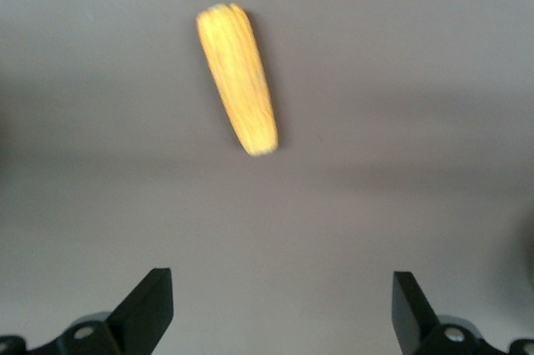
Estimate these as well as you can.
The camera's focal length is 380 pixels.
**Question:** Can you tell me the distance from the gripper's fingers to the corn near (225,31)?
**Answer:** Approx. 0.268 meters

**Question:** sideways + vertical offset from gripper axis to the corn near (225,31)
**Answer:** 0.069 meters left, 0.144 meters up

